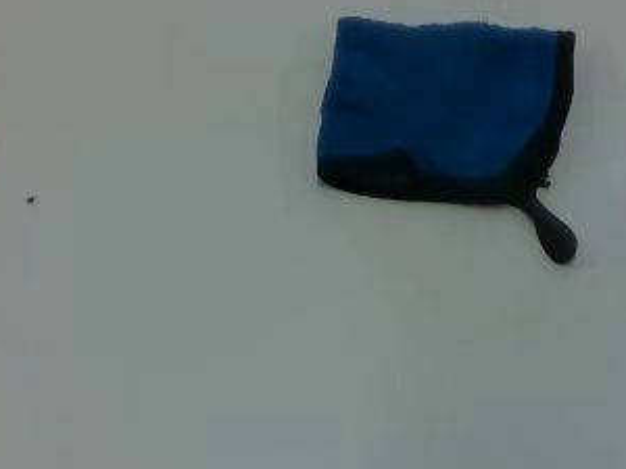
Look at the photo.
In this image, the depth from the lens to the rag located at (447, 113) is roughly 24 inches.
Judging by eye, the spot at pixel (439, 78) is 25 inches from the camera.
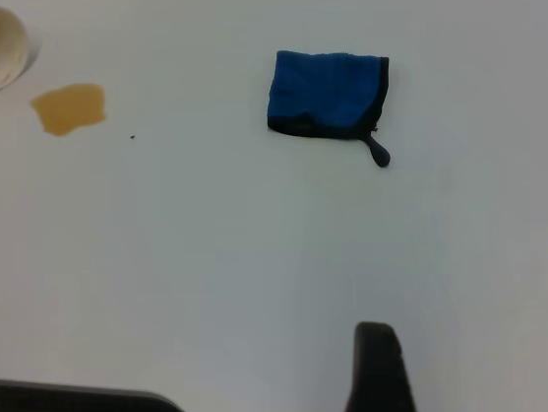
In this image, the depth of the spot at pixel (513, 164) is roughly 23 inches.
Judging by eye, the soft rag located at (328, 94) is 24 inches from the camera.
